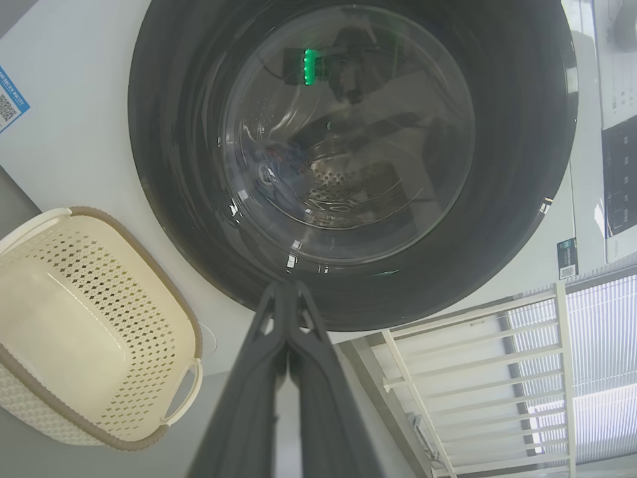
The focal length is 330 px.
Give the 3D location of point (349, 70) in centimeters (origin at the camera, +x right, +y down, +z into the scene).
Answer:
(3.5, -18.9, 35.7)

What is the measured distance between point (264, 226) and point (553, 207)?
36.2cm

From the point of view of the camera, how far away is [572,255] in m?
0.439

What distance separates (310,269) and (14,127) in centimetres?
44.1

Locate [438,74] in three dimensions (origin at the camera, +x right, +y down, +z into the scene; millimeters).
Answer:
(129, -177, 347)

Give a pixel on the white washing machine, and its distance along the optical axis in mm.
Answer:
(70, 153), 398 mm

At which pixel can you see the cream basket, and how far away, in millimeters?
[3,392], 286 millimeters

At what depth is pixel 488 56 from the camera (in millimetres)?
308

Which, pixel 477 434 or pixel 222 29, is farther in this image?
pixel 477 434

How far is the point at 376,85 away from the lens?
364 millimetres

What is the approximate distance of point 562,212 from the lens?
16.05 inches

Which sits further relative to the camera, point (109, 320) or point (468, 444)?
point (468, 444)

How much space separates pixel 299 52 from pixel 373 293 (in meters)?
0.307

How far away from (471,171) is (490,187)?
27mm

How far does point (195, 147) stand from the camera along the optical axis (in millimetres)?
361

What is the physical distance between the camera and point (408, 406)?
1.801 m

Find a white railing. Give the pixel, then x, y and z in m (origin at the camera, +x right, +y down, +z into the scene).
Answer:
(468, 371), at (0.739, 0.657, 1.642)

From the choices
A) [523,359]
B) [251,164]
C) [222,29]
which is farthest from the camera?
[523,359]

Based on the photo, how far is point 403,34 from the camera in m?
0.329

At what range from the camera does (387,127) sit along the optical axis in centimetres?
38.6
